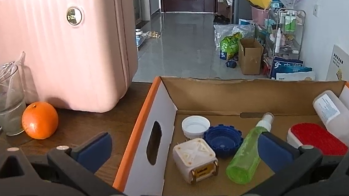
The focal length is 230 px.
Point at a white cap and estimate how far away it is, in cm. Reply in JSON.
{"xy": [193, 126], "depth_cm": 32.7}
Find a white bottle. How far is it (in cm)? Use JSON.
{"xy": [333, 115], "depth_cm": 26.9}
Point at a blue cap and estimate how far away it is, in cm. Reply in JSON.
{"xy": [222, 140], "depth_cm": 29.8}
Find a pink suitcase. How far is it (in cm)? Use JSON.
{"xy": [58, 54], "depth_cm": 31.6}
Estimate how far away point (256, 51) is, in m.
2.039
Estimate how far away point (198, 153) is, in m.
0.258
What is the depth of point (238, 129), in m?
0.341
